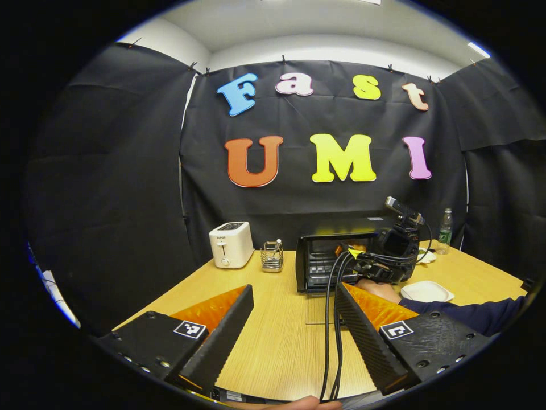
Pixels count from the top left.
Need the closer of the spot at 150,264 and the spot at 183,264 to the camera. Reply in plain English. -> Depth-wise, of the spot at 150,264 and the spot at 183,264, the nearer is the spot at 150,264.
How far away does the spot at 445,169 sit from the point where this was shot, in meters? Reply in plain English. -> The spot at 445,169 lies at roughly 0.675 m from the camera.
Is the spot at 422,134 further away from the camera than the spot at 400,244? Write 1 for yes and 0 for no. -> 1
